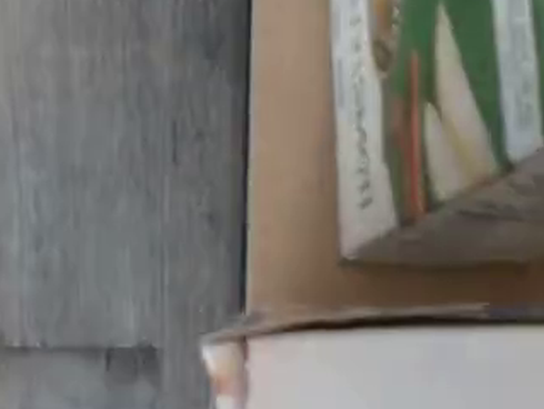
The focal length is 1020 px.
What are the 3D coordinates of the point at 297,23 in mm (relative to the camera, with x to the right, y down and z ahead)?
(8, -60, 349)

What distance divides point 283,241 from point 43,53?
14.8 centimetres

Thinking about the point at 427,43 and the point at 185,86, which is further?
the point at 185,86

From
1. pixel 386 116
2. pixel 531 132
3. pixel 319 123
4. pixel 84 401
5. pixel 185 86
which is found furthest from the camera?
pixel 185 86

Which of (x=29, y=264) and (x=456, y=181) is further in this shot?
(x=29, y=264)

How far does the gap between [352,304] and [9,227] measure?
15.1cm

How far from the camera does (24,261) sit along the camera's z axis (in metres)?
0.403

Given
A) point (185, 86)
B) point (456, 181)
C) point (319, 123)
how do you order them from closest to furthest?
point (456, 181)
point (319, 123)
point (185, 86)

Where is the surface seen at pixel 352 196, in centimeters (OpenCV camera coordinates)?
(2.4, -0.2, 30.6)

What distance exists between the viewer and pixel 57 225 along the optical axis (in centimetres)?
40.7

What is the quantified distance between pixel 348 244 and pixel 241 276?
4.47 inches

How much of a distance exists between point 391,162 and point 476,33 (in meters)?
0.067

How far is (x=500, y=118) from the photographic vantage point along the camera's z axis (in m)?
0.188

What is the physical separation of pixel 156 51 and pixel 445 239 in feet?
0.640

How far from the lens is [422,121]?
0.233 m

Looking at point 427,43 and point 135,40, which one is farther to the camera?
point 135,40

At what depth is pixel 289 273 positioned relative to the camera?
0.334 meters

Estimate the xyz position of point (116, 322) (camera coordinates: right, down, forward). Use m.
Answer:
(-0.062, 0.047, 0.403)

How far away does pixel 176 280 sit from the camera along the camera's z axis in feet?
1.341

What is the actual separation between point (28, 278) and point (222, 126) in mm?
100

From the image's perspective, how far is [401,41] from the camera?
0.249 metres

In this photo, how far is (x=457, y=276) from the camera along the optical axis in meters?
0.337

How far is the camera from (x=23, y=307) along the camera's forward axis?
1.312 feet
